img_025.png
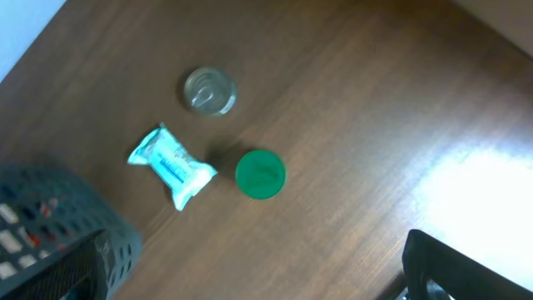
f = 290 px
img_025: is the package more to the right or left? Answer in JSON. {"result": "left"}
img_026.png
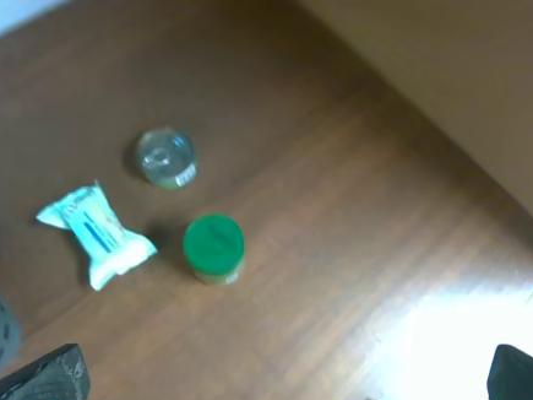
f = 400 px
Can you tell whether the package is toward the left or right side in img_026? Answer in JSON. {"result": "left"}
